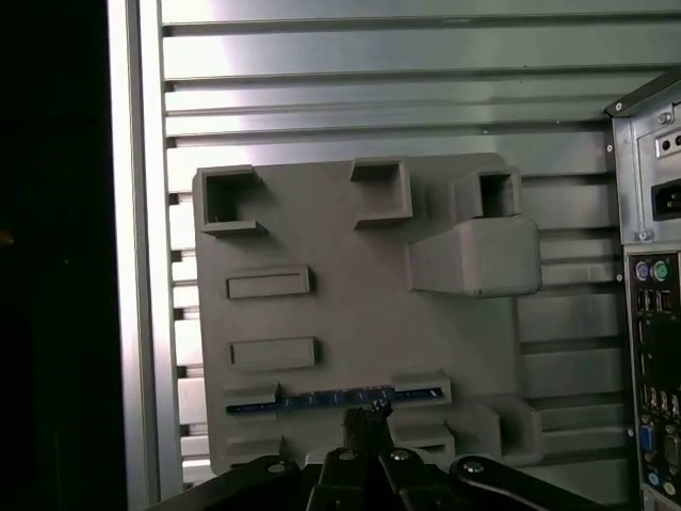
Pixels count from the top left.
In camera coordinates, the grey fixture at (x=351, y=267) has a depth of 286 mm.
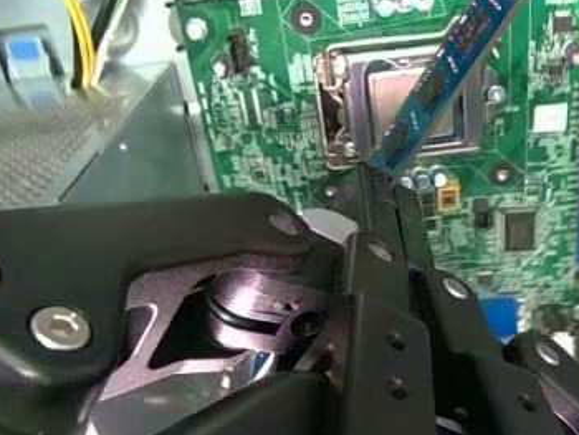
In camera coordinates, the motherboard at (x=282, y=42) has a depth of 264 mm.
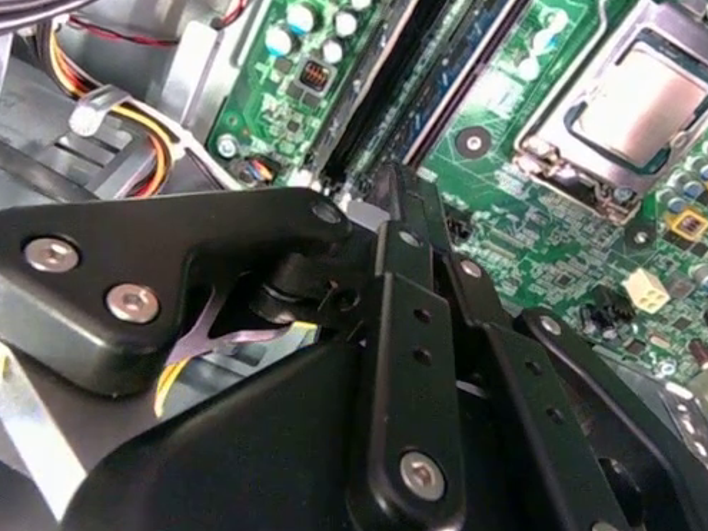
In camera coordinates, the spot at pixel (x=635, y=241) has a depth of 211 mm.
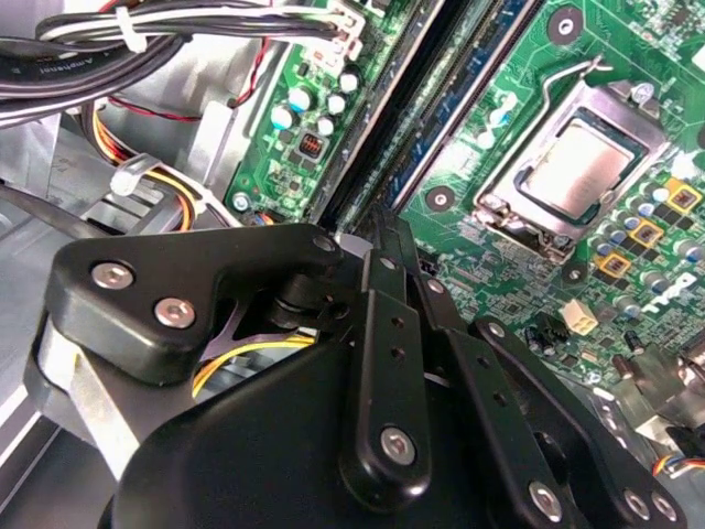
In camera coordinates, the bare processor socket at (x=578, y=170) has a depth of 170 mm.
